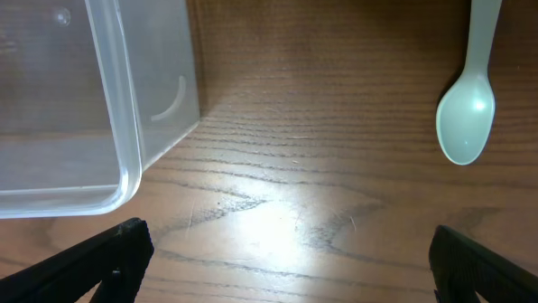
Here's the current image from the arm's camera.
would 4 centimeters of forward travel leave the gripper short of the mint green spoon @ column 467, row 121 Yes.
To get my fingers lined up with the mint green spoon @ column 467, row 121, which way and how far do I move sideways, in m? Right: 0.111 meters.
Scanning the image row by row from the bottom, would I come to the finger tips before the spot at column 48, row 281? No.
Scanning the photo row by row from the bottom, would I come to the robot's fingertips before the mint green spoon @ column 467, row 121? Yes.
